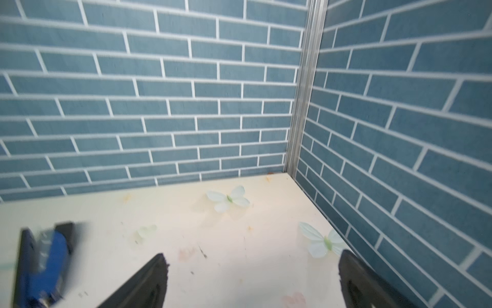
What's the offset between my fingertips and the stapler near (43, 260), per axis of my own frame? I need it in m. A rough figure will do. -> left: 0.31 meters, down: 0.16 meters, forward: 0.11 meters
